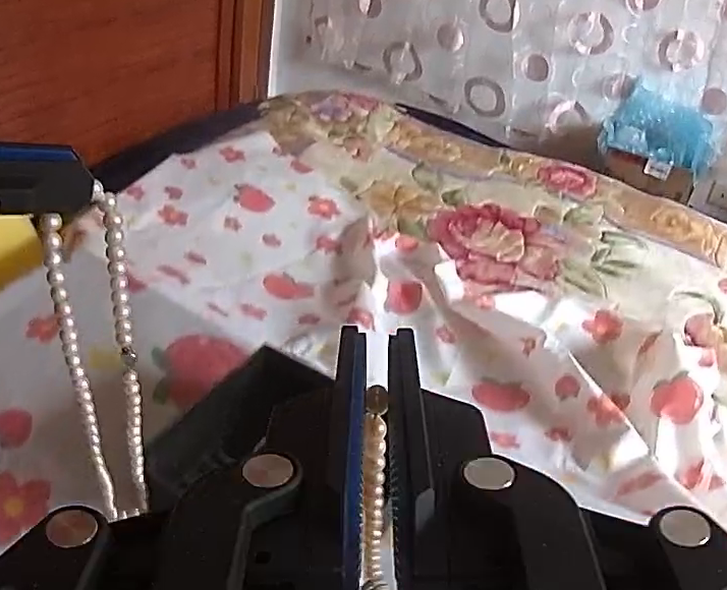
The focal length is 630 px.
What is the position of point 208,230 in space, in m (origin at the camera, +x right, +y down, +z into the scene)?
(-0.251, -0.101, 0.992)

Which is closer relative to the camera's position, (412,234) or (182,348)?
(182,348)

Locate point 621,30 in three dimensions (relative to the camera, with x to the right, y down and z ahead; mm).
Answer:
(833, -825, 1755)

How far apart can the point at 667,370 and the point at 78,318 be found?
698 mm

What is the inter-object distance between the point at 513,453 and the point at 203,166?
0.752 meters

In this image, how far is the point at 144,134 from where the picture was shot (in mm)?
1231

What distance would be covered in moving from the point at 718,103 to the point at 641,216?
2.730 ft

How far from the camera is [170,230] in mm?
939

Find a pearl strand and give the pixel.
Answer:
(372, 484)

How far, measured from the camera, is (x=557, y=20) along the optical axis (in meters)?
1.826

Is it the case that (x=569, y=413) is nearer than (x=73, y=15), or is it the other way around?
(x=569, y=413)

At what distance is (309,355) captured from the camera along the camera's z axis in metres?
0.774

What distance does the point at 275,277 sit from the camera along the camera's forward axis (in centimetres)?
96.4

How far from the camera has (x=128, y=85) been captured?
112.8 cm

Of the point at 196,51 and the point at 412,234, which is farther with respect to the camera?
the point at 196,51

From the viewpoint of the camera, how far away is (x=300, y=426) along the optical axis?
98mm

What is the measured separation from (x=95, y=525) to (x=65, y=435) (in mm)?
368

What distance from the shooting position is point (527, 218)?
1.242m
